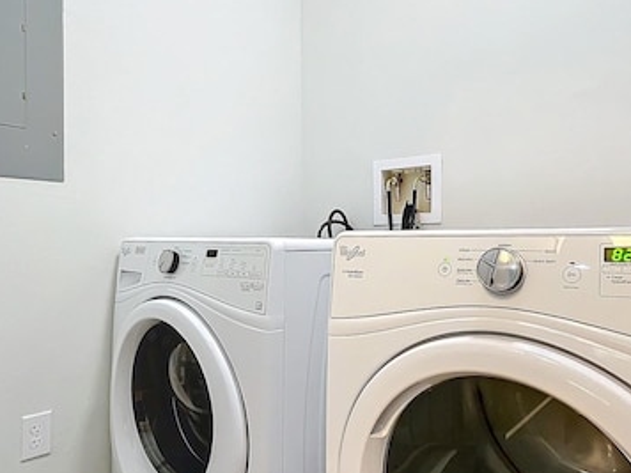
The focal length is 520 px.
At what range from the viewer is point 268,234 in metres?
1.89

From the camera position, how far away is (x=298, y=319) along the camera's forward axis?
3.43 feet

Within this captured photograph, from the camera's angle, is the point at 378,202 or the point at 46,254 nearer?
the point at 46,254

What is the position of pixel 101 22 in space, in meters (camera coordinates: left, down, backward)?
(0.54, -0.55, -1.41)

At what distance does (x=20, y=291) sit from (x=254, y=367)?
625mm

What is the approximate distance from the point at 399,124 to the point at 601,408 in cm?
126

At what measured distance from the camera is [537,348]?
0.65 metres

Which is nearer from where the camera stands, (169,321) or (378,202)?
(169,321)

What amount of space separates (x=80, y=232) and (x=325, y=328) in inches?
26.7

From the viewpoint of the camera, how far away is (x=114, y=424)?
1272mm

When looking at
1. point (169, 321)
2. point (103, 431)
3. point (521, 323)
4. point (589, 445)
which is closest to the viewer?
point (521, 323)

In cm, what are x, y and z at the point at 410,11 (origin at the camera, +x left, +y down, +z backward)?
(-32, -73, -170)

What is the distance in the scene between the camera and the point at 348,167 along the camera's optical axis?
185 centimetres

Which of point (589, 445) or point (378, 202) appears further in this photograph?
point (378, 202)

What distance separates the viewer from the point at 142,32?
4.94 ft

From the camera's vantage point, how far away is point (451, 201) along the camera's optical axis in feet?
5.22

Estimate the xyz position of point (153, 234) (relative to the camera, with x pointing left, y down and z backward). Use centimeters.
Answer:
(45, 0, -151)

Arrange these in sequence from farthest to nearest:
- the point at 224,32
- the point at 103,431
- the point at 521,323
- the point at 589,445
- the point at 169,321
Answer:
1. the point at 224,32
2. the point at 103,431
3. the point at 169,321
4. the point at 589,445
5. the point at 521,323

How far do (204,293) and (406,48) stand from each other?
3.56 ft

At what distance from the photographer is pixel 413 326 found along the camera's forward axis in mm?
753

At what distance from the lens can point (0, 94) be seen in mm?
1230

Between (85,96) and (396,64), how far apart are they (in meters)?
0.94

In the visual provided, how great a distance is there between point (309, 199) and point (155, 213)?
2.06 ft
